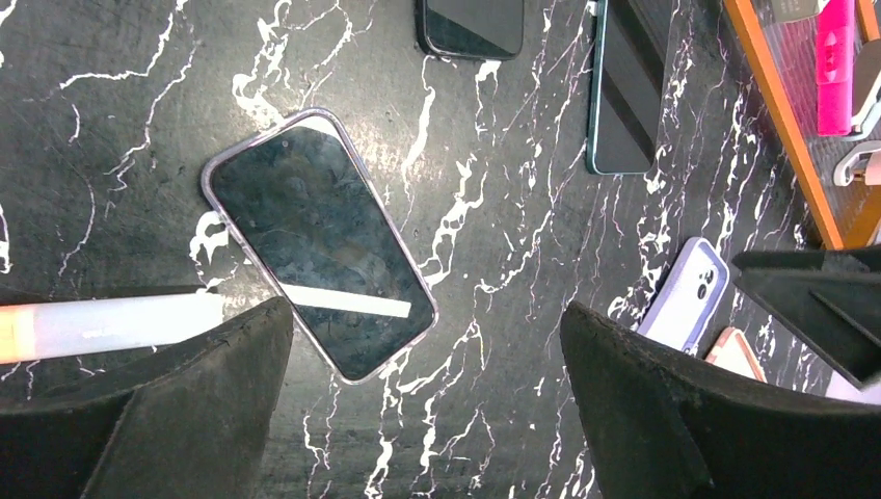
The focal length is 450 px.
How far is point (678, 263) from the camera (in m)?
0.414
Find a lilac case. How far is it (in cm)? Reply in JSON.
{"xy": [687, 301], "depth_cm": 43.2}
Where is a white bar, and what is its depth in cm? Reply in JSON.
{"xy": [313, 296], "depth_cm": 24.7}
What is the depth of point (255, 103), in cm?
22.2
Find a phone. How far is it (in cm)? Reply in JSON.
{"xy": [289, 189], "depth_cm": 22.8}
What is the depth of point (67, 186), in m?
0.192
